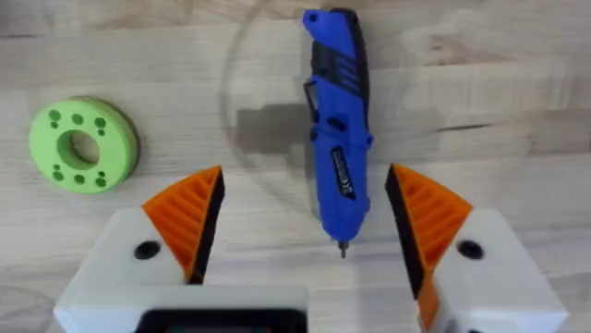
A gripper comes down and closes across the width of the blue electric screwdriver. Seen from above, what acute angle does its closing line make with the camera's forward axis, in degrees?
84°
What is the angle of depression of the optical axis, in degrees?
70°
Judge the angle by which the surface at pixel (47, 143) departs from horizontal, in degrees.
2°
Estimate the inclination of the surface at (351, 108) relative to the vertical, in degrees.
79°
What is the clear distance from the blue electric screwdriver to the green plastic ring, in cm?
16 centimeters
